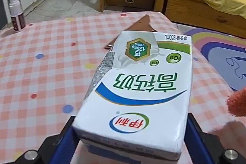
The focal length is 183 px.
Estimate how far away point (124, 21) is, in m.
0.432
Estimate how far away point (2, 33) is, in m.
0.365
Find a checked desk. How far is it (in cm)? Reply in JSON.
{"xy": [27, 82], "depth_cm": 26.3}
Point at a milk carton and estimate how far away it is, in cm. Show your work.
Pixel: (138, 96)
Opposite edges: (92, 90), (188, 105)
Size in the image = √((188 - 92)² + (105 - 90)²) = 97 px
Actual size ≈ 6.3 cm
Depth = focal length · actual size / size in the image = 183 · 6.3 / 97 = 11.9 cm
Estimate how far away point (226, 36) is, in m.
1.349
